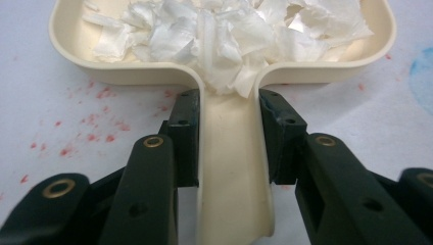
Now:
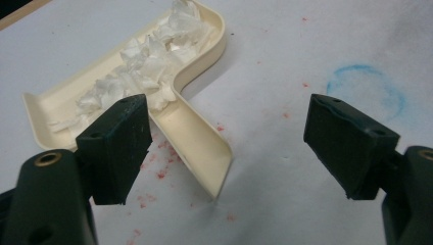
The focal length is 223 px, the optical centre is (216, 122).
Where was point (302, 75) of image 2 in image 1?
hidden
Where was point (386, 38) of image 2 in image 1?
out of view
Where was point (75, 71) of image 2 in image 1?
out of view
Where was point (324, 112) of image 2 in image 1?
on the gripper
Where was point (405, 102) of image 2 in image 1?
out of view
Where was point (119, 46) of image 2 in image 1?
out of view
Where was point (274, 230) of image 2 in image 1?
hidden
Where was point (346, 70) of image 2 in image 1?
out of view
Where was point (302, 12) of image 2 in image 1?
out of view
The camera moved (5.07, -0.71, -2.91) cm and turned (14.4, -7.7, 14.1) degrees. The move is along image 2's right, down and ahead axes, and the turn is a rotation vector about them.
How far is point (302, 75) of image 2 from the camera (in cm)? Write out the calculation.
In image 1: hidden, so can't triangulate
Depth by eye ≈ 16.4 cm
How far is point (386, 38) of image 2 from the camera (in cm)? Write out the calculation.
In image 1: out of view, so can't triangulate
Depth by eye ≈ 16.4 cm
